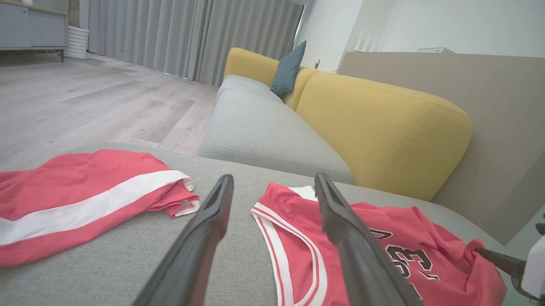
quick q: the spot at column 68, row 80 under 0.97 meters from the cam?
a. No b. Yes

a

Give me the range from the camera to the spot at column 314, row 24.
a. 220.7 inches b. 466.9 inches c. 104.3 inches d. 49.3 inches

c

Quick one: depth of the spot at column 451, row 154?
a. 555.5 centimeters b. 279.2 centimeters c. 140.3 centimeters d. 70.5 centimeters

d

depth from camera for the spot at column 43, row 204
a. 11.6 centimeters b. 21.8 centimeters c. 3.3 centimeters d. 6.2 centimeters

b

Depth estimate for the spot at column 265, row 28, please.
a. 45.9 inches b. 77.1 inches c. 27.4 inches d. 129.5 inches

d

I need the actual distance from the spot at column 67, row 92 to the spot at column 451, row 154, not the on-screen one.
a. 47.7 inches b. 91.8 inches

b

